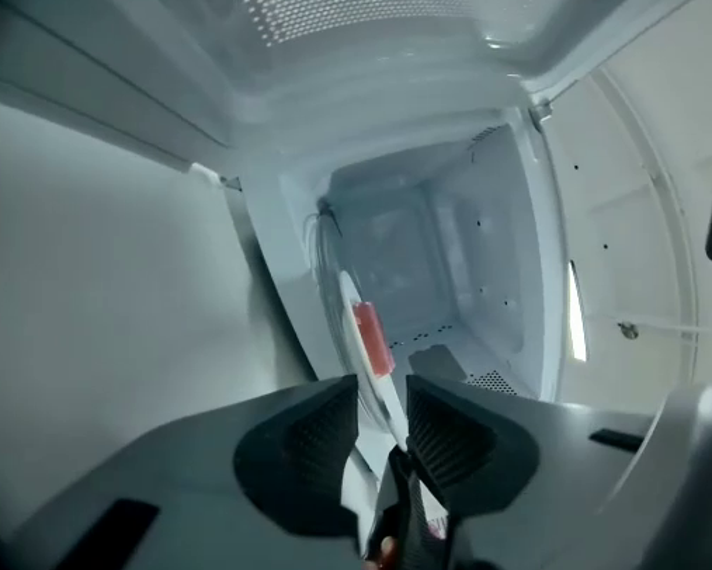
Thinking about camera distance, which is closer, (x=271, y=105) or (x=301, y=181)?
(x=271, y=105)

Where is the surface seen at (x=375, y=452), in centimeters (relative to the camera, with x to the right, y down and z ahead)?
(1.5, 17.4, 18.9)

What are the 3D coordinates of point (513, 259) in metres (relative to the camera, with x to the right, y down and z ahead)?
(0.153, -0.024, 0.172)

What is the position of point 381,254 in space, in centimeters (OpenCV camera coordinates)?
(4.7, -5.6, 38.8)

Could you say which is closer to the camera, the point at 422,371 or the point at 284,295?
the point at 284,295

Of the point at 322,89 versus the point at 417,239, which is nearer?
the point at 322,89

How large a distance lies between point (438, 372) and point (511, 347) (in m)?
0.110

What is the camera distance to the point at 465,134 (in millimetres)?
125

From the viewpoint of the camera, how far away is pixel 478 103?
8.9cm

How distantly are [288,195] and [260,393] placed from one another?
0.441 ft

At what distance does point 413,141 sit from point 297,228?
0.334 feet

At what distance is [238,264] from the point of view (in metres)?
0.147

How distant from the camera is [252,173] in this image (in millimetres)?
120

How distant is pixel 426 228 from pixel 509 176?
23.7 cm

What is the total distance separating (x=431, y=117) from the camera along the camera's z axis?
0.339 feet

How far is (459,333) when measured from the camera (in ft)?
1.162

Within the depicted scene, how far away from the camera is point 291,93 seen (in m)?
0.070

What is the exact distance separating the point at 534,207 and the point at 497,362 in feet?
0.724

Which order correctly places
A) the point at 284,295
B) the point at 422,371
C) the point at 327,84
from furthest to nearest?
1. the point at 422,371
2. the point at 284,295
3. the point at 327,84

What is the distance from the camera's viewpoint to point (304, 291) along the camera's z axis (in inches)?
5.74

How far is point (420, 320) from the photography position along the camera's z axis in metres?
0.413

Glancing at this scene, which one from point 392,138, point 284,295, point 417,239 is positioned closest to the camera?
point 392,138

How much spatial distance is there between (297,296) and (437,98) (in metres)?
0.152
